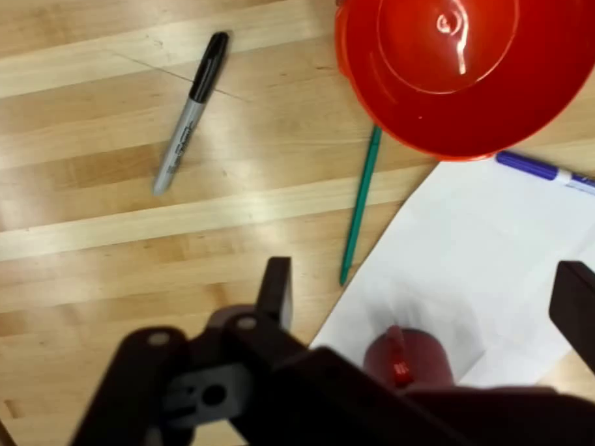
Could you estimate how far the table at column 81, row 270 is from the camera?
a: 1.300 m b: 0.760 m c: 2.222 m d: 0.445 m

d

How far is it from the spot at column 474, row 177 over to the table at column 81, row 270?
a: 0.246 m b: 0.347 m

b

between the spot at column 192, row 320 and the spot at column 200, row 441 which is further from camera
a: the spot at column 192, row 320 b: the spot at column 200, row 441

b

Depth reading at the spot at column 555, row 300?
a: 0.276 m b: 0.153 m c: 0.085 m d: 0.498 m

b

